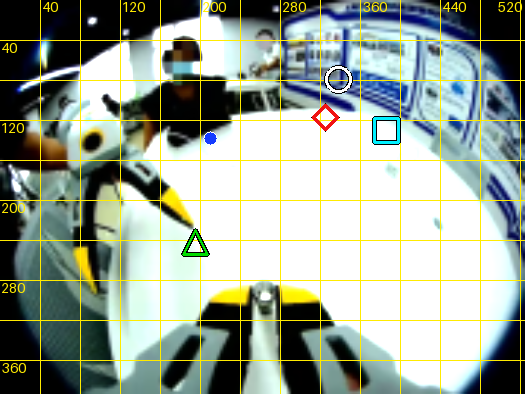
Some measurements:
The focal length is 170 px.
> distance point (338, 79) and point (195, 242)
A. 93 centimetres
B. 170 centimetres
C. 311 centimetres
C
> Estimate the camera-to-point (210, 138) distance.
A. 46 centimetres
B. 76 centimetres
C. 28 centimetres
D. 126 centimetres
A
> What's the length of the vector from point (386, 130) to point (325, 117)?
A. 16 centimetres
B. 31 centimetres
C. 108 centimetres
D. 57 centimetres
B
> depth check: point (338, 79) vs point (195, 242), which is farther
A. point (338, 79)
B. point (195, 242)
A
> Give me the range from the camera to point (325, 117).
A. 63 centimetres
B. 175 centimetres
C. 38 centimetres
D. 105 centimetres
A
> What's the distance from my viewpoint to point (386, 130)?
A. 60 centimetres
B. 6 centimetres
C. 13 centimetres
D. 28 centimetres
A
